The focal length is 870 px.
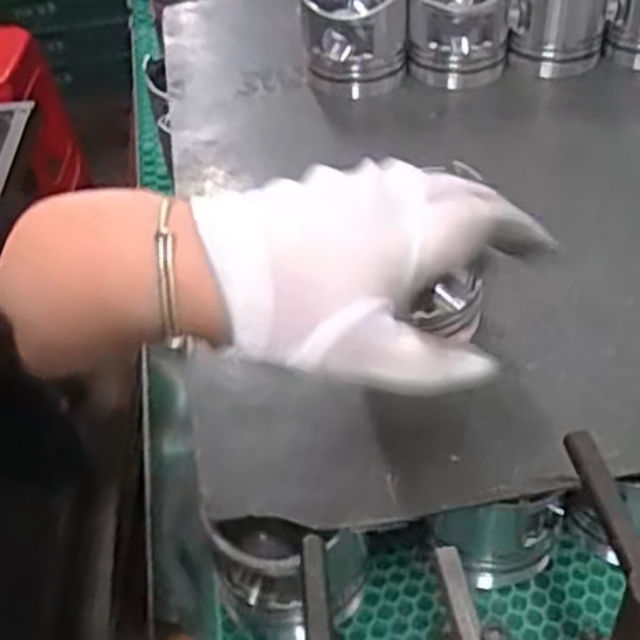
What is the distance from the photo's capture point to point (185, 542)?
1.698 feet

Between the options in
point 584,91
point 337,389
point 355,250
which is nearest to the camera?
point 355,250

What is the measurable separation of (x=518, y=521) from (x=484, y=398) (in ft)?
0.264

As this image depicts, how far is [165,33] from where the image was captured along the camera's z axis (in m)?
0.938

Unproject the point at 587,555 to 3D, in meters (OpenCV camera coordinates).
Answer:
(0.169, 0.149, 0.543)

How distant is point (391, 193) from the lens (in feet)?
1.157

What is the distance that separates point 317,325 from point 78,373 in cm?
10.1

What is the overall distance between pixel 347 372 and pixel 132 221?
102 millimetres

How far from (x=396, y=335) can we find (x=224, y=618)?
256 millimetres

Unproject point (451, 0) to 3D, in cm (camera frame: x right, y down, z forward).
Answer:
(13.2, -32.0, 86.2)

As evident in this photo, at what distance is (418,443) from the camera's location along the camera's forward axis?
48.2cm

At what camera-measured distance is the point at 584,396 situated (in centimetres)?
50.6

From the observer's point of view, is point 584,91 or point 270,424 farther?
point 584,91

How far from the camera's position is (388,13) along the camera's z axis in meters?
0.774

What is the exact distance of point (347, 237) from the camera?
335 millimetres

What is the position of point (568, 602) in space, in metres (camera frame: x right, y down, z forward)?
(0.151, 0.172, 0.524)

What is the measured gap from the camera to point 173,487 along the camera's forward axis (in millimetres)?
513

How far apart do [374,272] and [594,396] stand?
237mm

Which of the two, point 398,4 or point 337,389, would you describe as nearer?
point 337,389

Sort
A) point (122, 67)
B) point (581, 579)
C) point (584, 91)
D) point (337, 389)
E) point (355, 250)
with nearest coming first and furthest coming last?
1. point (355, 250)
2. point (337, 389)
3. point (581, 579)
4. point (584, 91)
5. point (122, 67)

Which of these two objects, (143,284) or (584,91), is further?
(584,91)

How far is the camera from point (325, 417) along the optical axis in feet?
1.608

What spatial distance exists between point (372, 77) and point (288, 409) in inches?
16.35
